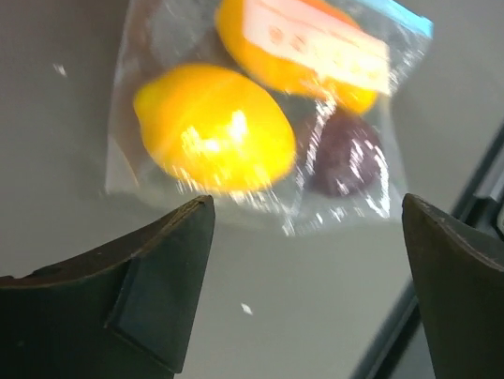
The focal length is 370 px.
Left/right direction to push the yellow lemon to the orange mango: right.
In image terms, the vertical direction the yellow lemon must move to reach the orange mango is up.
